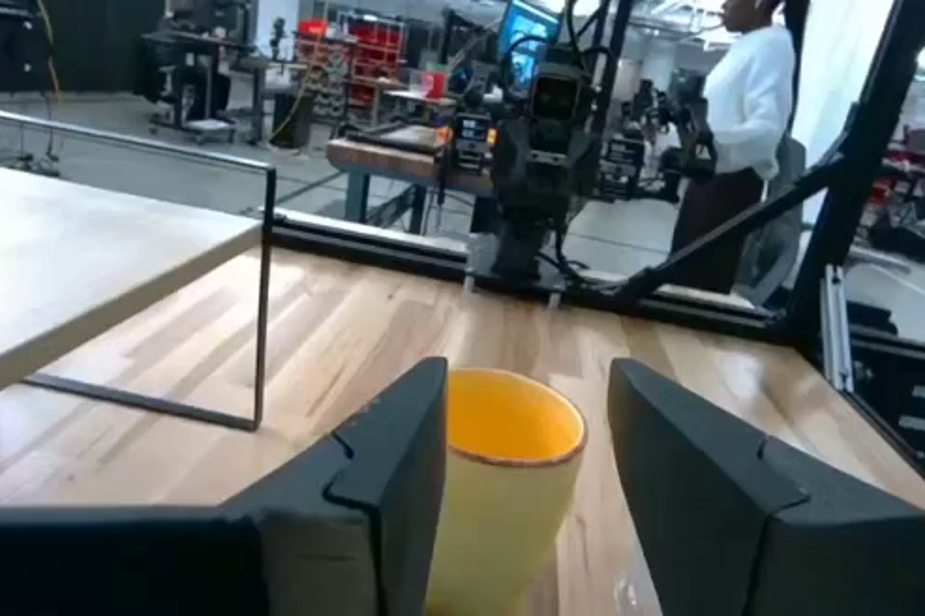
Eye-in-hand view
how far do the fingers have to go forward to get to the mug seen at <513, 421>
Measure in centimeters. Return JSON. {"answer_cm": 18}
